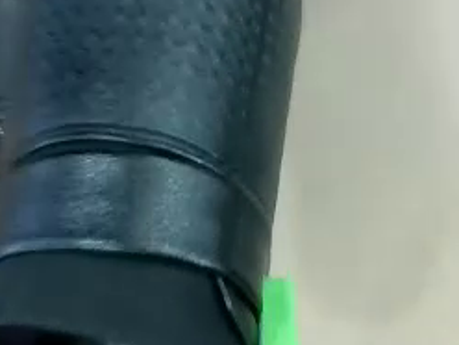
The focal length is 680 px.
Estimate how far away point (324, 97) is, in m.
0.404
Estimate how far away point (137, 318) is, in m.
0.109
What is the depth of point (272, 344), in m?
0.123
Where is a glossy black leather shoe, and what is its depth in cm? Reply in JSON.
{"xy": [128, 230], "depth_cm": 12.0}
